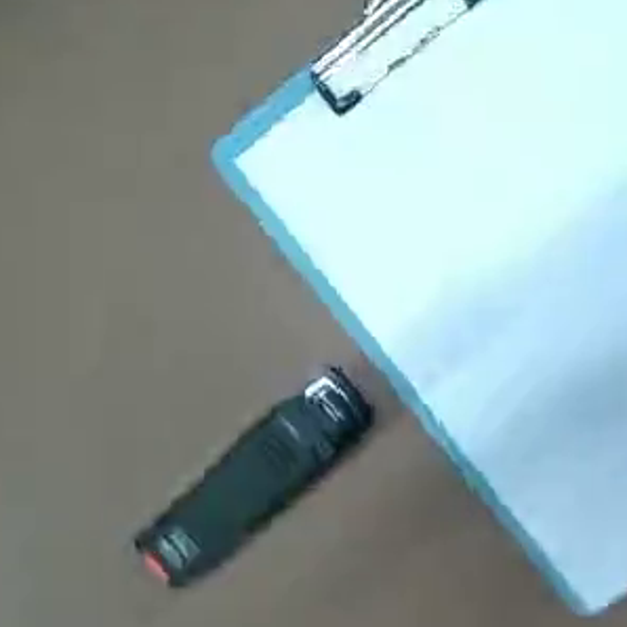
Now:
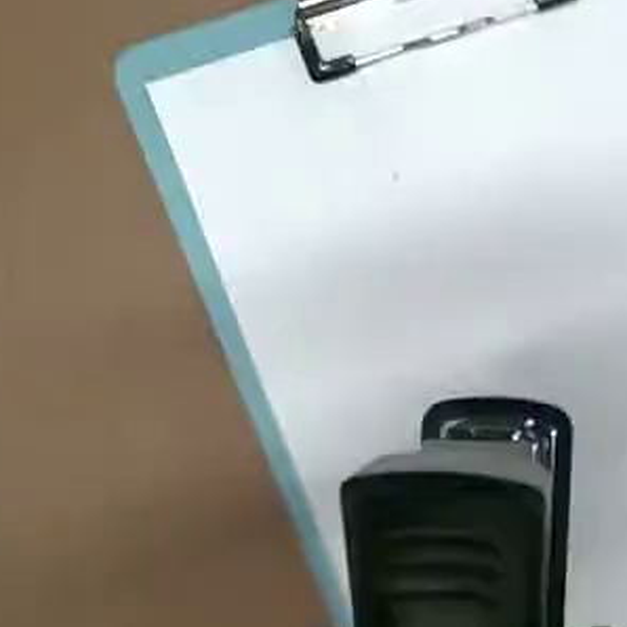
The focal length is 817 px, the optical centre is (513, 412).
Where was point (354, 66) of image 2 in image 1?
[360, 95]
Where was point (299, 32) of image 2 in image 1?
[318, 86]
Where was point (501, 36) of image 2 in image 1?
[452, 36]
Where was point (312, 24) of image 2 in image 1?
[324, 78]
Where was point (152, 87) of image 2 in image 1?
[239, 161]
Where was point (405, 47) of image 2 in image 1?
[389, 68]
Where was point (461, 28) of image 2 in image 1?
[422, 41]
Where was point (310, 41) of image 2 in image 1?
[326, 89]
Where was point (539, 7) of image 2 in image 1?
[468, 5]
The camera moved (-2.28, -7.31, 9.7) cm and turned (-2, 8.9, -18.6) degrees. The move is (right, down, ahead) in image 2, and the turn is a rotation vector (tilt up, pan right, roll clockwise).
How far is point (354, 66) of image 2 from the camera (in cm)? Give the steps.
Match in image 1: (360, 95)
Lens distortion: small
Corrected for the turn = (360, 95) rotated by (2, -8.9, 18.6) degrees = (344, -4)
Parallax in y = -4 - 66 = -70 px
Pixels from centre = -4 - 412 = -416 px
Depth = (focal length * move down - pixels from centre * move ahead) / parallax = (817 * (-7.31) - (-416) * 9.7) / (-70) = (-5972.27 - (-4035.2)) / (-70) = -1937.07 / (-70) = 27.7 cm
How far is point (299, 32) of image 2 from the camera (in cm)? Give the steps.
Match in image 1: (318, 86)
Lens distortion: small
Corrected for the turn = (318, 86) rotated by (2, -8.9, 18.6) degrees = (304, -30)
Parallax in y = -30 - 32 = -62 px
Pixels from centre = -30 - 412 = -442 px
Depth = (focal length * move down - pixels from centre * move ahead) / parallax = (817 * (-7.31) - (-442) * 9.7) / (-62) = (-5972.27 - (-4287.4)) / (-62) = -1684.87 / (-62) = 27.2 cm
